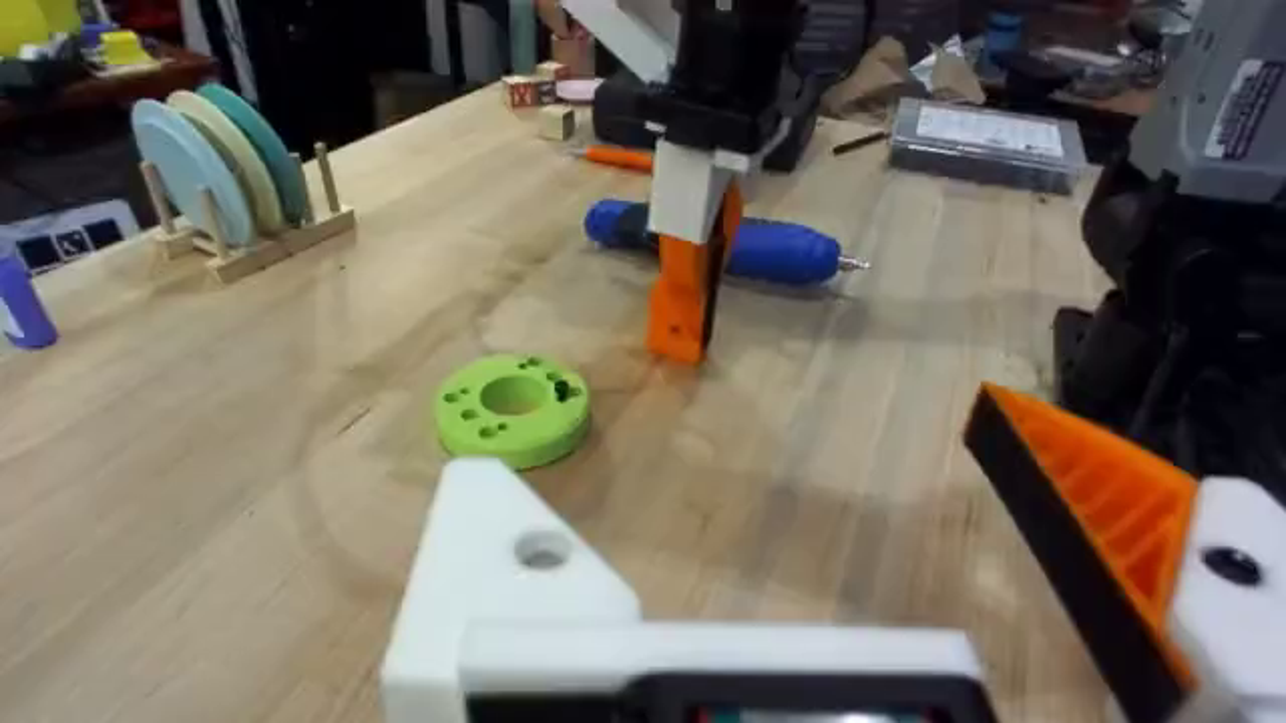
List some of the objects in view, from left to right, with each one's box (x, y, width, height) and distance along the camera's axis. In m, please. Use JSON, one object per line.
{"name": "light blue plate", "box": [131, 100, 122, 147], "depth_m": 0.518}
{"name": "wooden toy block", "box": [141, 143, 215, 142], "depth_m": 0.575}
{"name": "cream plate", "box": [167, 90, 118, 145], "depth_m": 0.519}
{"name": "light blue plate", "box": [197, 82, 110, 143], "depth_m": 0.551}
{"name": "green plastic ring", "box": [434, 353, 155, 117], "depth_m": 0.438}
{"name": "wooden toy block", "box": [502, 76, 55, 32], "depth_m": 0.911}
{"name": "wooden toy block", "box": [539, 104, 36, 37], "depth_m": 0.814}
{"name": "blue electric screwdriver", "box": [585, 199, 285, 86], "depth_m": 0.555}
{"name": "clear plastic box", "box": [890, 98, 197, 97], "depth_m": 0.789}

